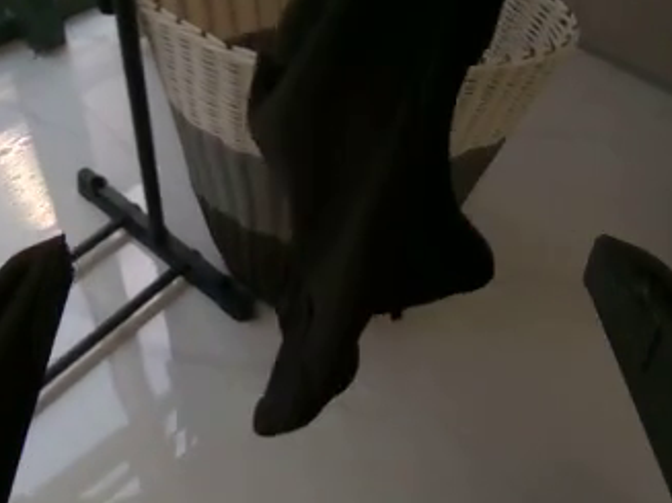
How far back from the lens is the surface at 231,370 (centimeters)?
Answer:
~91.9 cm
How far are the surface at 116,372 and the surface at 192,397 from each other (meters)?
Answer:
~0.110 m
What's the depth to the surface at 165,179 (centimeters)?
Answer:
~110.3 cm
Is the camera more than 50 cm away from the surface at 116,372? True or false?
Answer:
true
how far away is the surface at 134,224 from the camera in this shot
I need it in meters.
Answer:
~1.018 m
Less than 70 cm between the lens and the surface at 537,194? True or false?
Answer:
false
